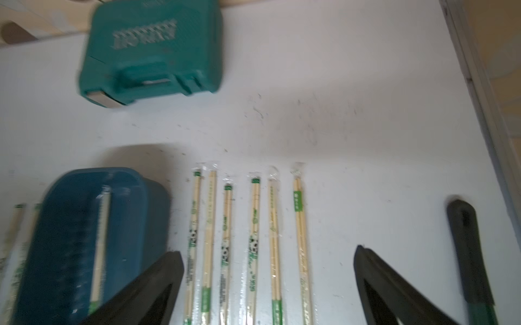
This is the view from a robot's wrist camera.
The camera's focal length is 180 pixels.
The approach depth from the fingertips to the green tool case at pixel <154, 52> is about 28 cm.
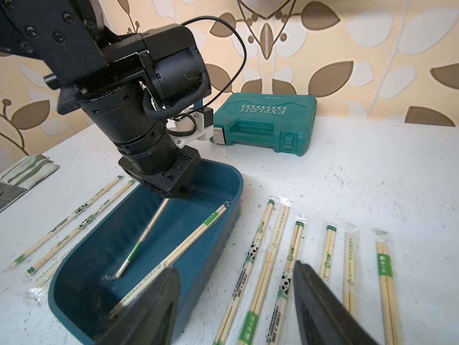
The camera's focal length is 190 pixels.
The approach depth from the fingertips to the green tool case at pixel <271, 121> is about 37 cm.
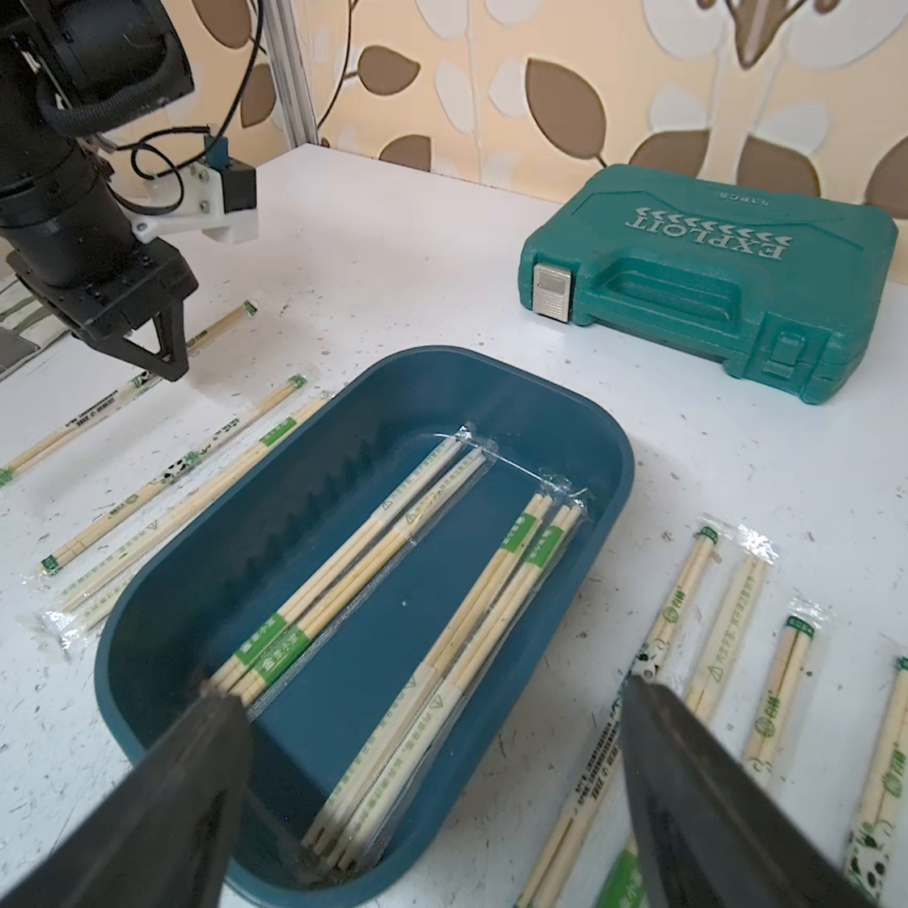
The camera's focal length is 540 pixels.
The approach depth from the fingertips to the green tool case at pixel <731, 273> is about 33 cm.
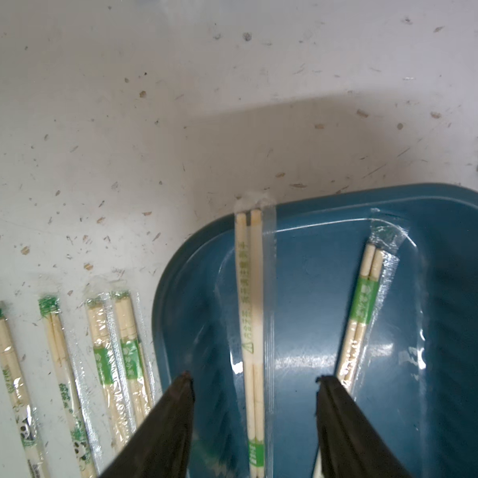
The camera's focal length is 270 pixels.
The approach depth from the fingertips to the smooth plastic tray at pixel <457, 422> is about 4 cm.
